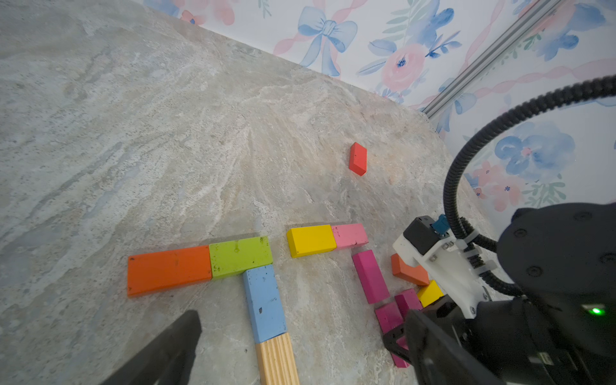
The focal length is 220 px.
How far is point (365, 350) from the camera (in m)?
0.237
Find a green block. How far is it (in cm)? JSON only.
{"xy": [240, 256], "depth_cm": 20.8}
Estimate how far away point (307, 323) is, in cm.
22.2
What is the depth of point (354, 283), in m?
0.271
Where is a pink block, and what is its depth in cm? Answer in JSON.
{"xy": [349, 235], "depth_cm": 28.9}
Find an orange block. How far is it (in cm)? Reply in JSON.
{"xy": [169, 269], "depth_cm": 17.7}
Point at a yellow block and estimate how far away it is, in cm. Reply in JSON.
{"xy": [311, 240], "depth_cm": 25.5}
